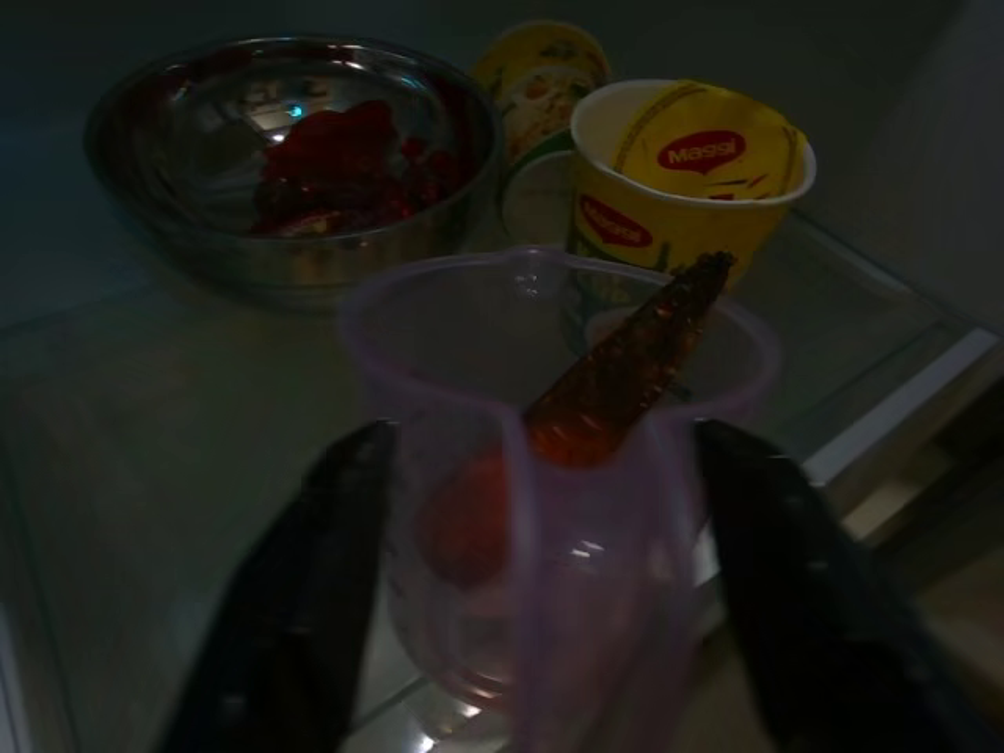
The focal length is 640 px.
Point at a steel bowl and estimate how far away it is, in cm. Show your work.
Location: (176, 140)
Edge pixels: (96, 172), (496, 172)
Apparent size = 496 - 96 = 400 px
True size: about 16.3 cm
Distance from the camera = focal length * true size / apparent size = 640 * 16.3 / 400 = 26.1 cm
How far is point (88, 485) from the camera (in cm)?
26.4
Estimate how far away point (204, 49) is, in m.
0.305
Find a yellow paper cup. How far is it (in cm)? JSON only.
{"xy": [632, 223], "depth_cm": 23.5}
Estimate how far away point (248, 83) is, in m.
0.322
